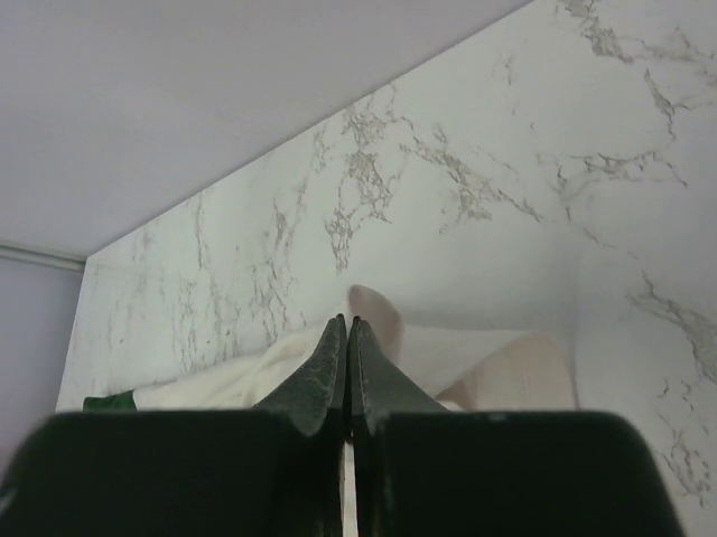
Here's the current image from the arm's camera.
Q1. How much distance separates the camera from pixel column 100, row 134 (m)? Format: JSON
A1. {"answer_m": 0.415}

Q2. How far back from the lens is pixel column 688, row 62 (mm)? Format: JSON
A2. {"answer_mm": 186}

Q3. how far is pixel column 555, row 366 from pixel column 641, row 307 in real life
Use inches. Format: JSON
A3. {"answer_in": 1.7}

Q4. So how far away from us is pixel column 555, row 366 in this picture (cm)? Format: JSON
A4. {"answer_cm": 19.5}

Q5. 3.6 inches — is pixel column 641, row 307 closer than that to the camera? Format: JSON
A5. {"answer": false}

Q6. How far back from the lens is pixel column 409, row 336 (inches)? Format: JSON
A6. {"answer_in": 10.1}

